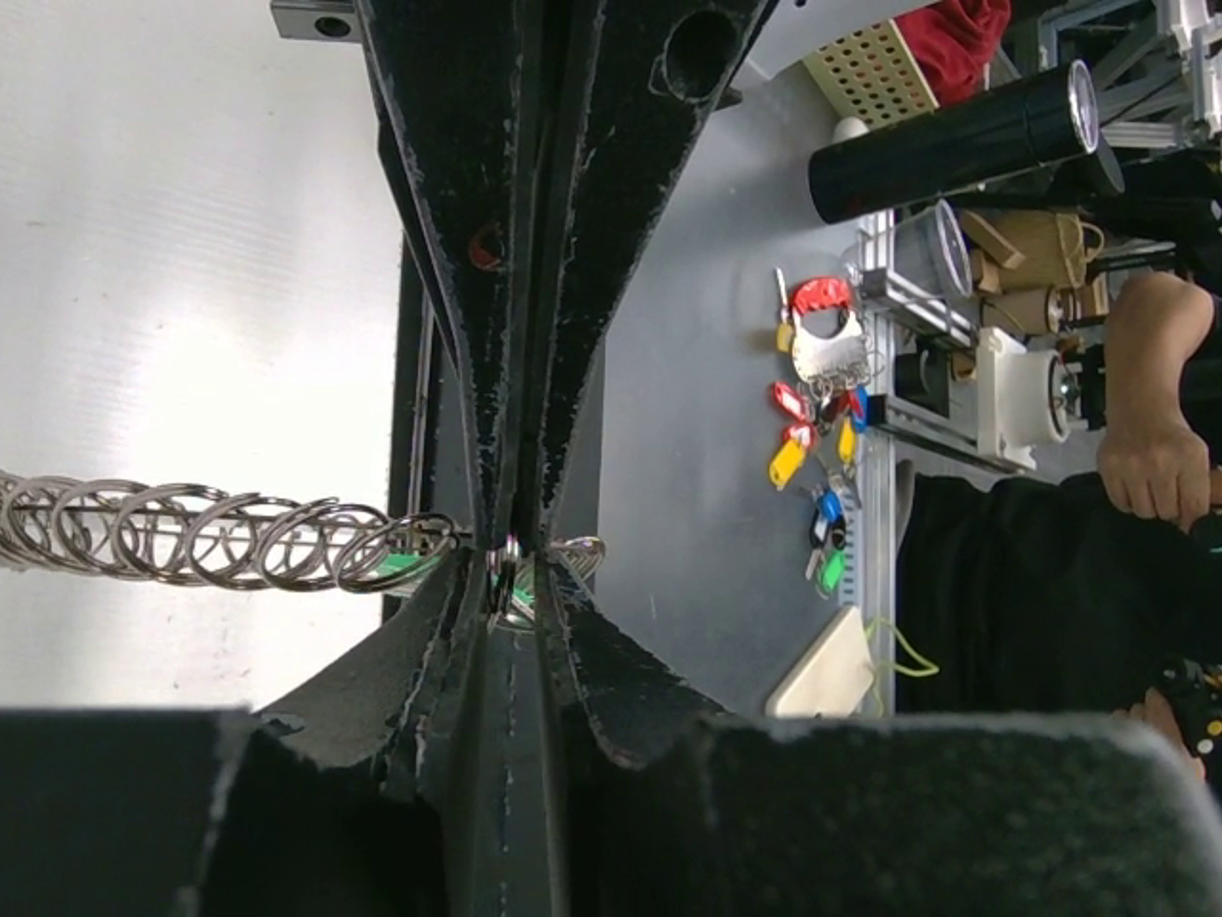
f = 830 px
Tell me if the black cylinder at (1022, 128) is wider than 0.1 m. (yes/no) no
